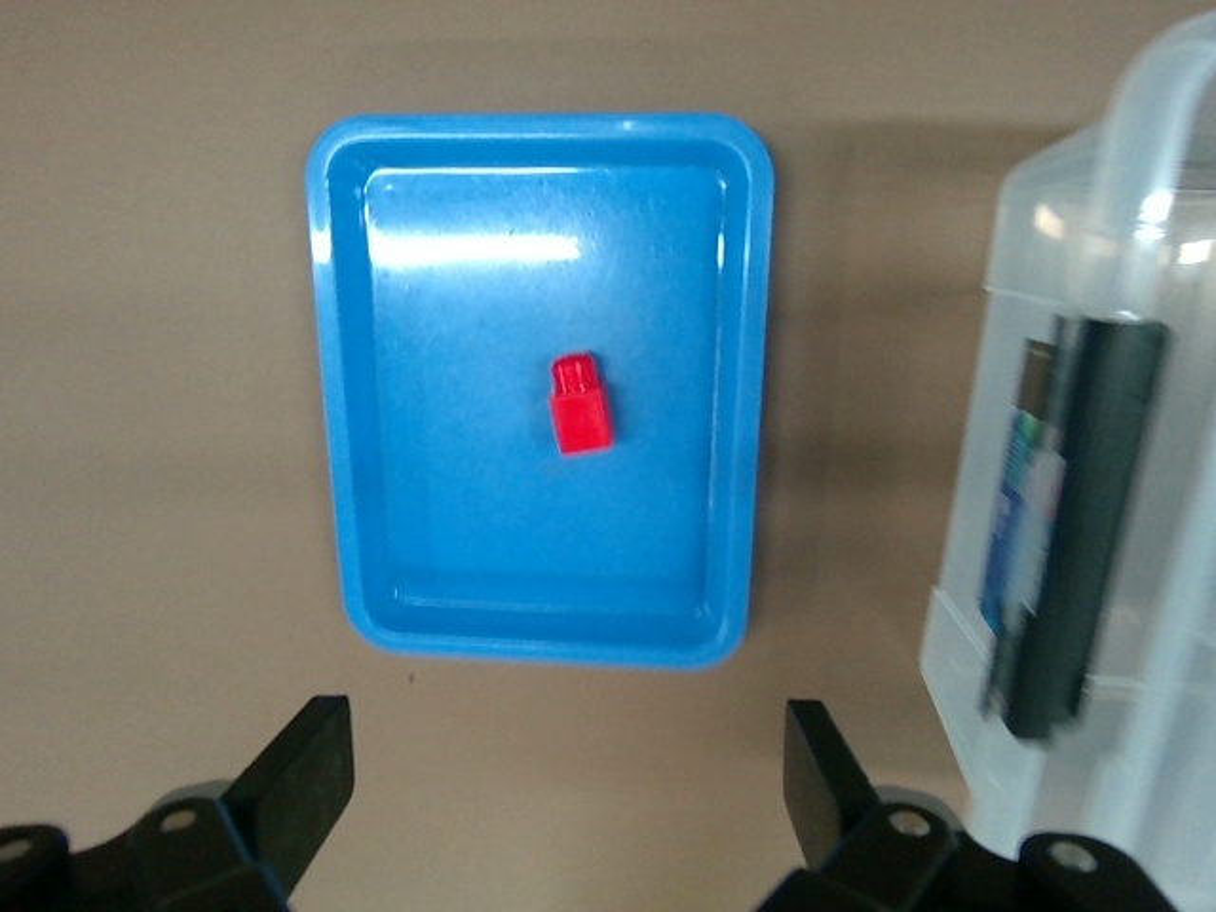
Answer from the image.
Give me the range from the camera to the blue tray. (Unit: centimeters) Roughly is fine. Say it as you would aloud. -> Forty-four centimetres.
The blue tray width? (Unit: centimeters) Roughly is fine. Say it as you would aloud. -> Twenty-six centimetres.
